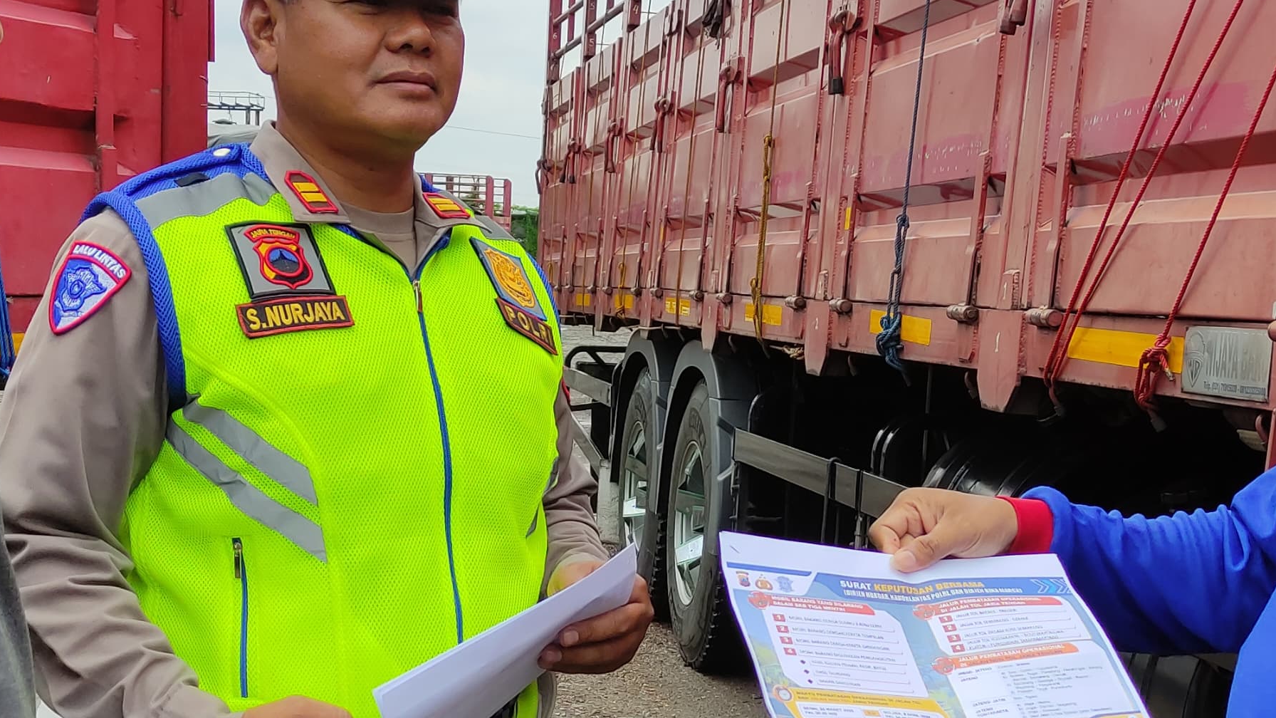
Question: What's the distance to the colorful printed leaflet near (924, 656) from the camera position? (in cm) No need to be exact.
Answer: The colorful printed leaflet near (924, 656) is at a depth of 165 centimetres.

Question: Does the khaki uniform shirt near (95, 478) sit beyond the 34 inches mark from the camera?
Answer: yes

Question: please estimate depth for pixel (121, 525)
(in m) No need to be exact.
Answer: Seen from the camera, pixel (121, 525) lies at a depth of 1.70 metres.

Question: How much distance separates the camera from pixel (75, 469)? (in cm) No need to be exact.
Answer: From the lens, pixel (75, 469) is about 164 centimetres away.

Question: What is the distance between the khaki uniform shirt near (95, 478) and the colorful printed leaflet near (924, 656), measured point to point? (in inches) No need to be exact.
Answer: The real-world distance between the khaki uniform shirt near (95, 478) and the colorful printed leaflet near (924, 656) is approximately 26 inches.

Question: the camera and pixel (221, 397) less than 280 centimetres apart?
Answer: yes

